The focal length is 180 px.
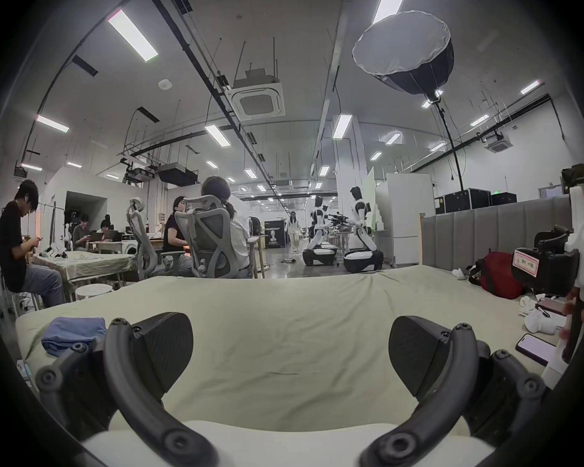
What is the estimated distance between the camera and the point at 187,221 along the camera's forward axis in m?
1.239

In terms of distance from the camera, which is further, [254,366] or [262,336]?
[262,336]

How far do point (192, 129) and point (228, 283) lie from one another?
687.7 cm

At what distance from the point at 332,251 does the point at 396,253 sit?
4.652 ft

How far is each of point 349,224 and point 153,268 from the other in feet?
9.609

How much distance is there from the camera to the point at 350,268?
120.72 inches

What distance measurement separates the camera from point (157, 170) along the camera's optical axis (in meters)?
5.340

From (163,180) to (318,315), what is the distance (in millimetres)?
7783

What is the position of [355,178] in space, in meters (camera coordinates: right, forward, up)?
(2.263, 5.968, 1.961)

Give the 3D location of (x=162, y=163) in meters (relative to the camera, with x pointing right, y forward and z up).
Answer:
(-5.447, 5.897, 2.928)

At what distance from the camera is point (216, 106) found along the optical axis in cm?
437.0

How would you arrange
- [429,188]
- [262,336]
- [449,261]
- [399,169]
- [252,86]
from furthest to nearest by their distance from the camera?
[399,169] → [429,188] → [252,86] → [449,261] → [262,336]

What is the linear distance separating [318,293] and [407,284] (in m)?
0.457

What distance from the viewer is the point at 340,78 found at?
376.5 cm

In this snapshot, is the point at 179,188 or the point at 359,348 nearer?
the point at 359,348

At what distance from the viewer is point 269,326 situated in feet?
1.634

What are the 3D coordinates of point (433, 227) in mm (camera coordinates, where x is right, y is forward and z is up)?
(935, 950, 39)

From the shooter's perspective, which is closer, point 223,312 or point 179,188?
point 223,312

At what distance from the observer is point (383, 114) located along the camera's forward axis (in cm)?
524.6

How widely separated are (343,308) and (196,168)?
8096mm

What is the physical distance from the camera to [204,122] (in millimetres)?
5083

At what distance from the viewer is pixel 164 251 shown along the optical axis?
1.541 m

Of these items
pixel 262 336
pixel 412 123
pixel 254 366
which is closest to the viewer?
pixel 254 366
